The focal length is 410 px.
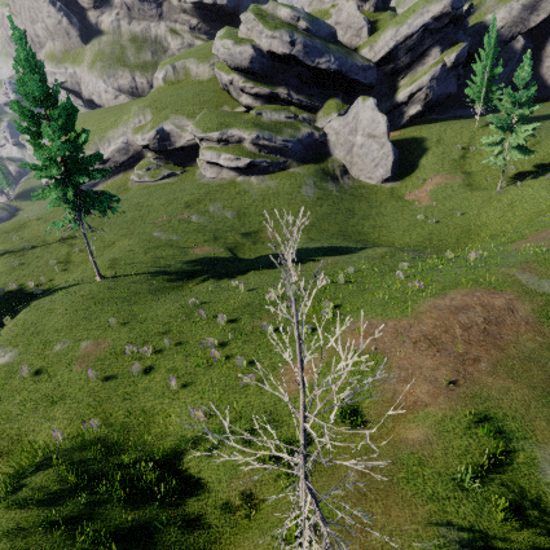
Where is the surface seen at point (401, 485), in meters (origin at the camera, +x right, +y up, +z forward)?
(3.51, -5.91, 11.25)

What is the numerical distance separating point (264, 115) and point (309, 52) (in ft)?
26.1

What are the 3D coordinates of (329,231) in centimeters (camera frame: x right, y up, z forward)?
(501, 394, 4095)

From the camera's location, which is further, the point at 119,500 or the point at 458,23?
the point at 458,23

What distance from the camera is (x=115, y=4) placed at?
219 feet

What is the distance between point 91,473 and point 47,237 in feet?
110

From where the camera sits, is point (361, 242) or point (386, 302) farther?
point (361, 242)

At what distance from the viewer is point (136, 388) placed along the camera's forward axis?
17.8 m

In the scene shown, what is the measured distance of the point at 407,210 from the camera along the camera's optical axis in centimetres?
4460

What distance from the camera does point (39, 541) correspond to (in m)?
10.1

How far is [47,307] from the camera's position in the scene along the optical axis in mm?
25824

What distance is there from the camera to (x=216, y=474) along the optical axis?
13225 millimetres

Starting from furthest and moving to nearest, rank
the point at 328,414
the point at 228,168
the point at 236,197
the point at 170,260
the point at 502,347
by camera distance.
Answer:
the point at 228,168
the point at 236,197
the point at 170,260
the point at 502,347
the point at 328,414

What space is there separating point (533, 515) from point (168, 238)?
32707 millimetres

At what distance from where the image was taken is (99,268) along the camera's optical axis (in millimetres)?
31894

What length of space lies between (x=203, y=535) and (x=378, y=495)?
17.1 ft

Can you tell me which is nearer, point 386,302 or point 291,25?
point 386,302

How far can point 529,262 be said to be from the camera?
21.5 m

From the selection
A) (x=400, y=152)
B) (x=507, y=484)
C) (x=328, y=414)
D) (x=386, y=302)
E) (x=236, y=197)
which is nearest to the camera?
(x=507, y=484)

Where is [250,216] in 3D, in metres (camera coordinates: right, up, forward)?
(-2.64, 5.59, 42.42)

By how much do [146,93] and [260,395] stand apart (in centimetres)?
6304

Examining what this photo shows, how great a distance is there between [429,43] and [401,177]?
16.2 meters

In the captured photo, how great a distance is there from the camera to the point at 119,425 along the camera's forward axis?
15867mm
